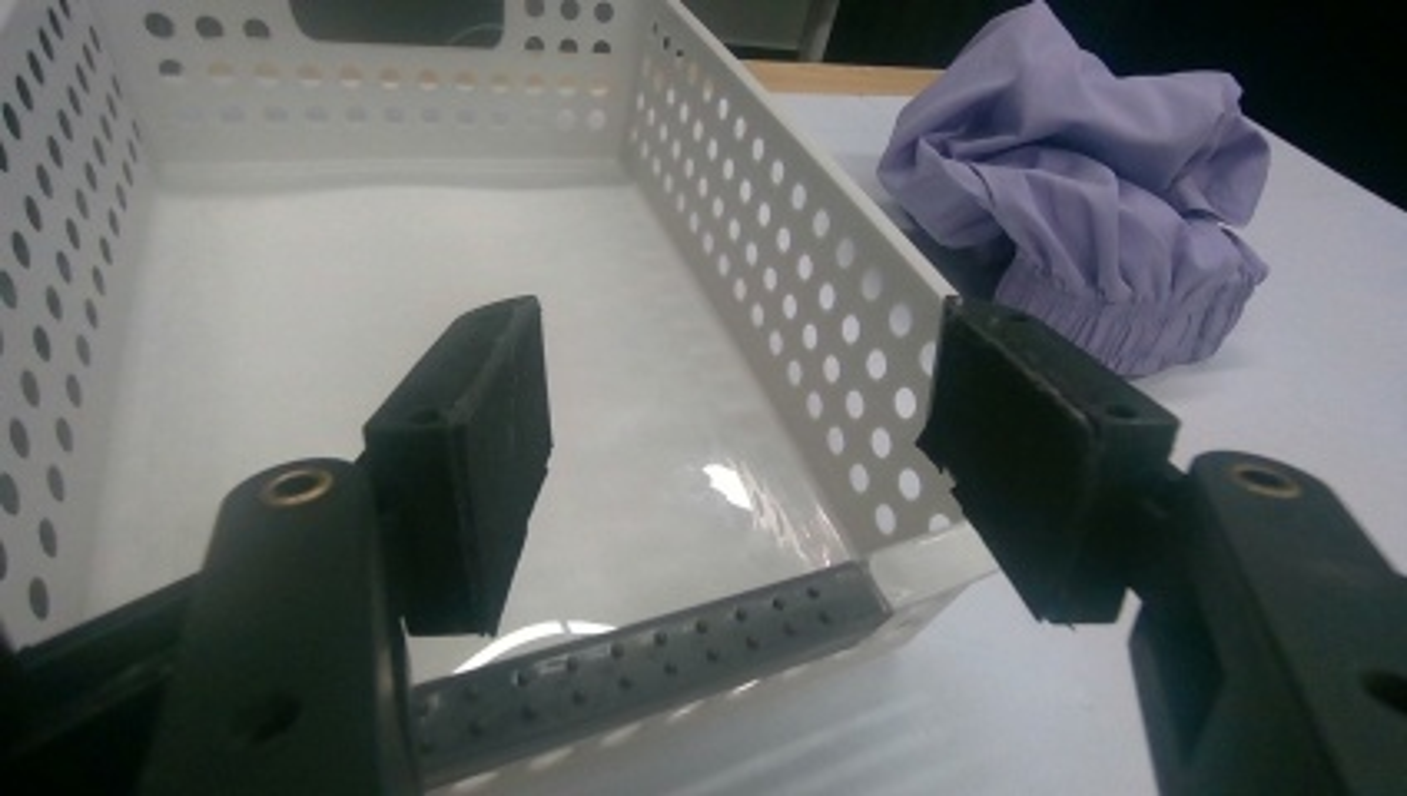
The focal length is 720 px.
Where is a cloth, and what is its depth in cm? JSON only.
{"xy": [1076, 200], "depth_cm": 27.3}
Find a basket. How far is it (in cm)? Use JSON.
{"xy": [781, 250], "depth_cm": 23.7}
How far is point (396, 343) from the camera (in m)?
0.244
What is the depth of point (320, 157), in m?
0.301
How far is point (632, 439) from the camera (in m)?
0.234
